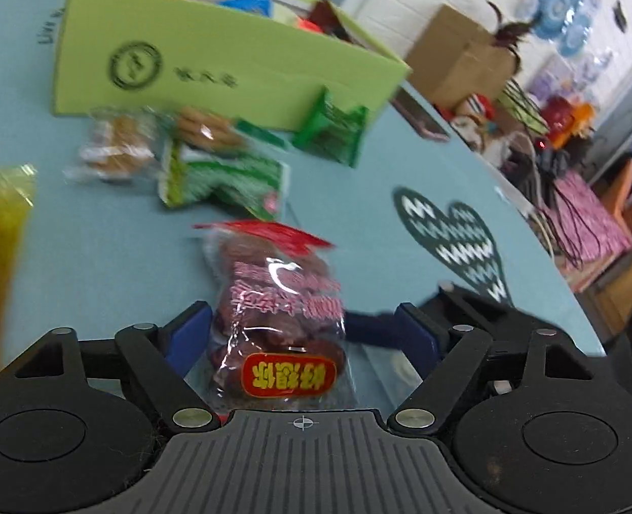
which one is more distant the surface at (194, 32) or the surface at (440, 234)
the surface at (440, 234)
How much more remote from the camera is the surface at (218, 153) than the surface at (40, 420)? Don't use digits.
sixteen centimetres
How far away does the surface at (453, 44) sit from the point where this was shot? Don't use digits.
seventy-eight centimetres
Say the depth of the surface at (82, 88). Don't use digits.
nineteen centimetres
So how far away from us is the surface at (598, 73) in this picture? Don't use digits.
one hundred thirty centimetres
